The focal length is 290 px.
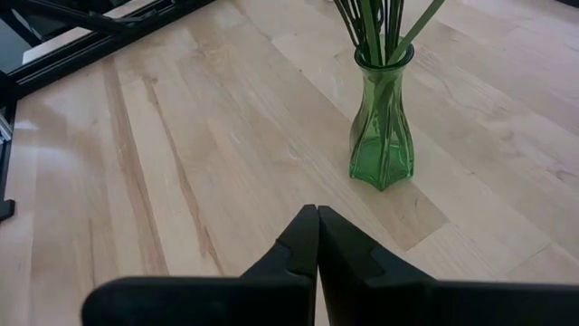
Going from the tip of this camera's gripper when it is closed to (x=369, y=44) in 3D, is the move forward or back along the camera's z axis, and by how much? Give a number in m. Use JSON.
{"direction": "forward", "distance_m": 0.070}

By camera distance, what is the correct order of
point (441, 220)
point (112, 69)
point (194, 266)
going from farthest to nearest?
1. point (112, 69)
2. point (194, 266)
3. point (441, 220)

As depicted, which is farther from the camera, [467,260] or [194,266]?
[194,266]

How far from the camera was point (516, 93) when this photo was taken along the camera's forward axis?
29.3 cm

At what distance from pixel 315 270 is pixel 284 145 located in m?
0.267

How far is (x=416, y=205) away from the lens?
25.4 centimetres

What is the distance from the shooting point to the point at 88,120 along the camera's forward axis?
1.427 ft

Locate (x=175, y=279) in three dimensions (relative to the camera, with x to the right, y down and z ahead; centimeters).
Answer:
(-1.4, 1.4, 3.4)

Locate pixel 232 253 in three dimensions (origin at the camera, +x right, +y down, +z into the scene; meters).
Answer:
(-0.053, 0.081, 0.268)

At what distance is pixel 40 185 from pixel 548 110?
23.22 inches

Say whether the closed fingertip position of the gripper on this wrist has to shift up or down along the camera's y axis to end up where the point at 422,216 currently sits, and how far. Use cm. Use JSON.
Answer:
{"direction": "down", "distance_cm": 2.5}

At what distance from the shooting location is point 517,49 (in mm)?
325

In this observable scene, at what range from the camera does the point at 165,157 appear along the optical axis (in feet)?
1.165

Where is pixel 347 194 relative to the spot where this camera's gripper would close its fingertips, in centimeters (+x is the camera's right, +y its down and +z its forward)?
(4.3, 0.9, 16.6)

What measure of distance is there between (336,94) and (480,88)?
0.500 feet

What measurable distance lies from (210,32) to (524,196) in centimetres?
49.3

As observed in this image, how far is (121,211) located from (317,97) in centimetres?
26.1

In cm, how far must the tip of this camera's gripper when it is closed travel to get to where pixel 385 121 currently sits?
14.3

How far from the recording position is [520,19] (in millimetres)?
349

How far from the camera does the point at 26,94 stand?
52.0 centimetres

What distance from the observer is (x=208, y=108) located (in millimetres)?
388

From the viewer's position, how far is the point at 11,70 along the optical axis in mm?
532

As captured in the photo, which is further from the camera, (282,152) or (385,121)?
(282,152)

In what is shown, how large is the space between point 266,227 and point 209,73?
10.55 inches

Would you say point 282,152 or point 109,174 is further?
point 109,174

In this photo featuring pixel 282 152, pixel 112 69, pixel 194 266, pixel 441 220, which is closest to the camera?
pixel 441 220

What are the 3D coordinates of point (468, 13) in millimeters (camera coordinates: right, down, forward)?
(231, -199, 377)
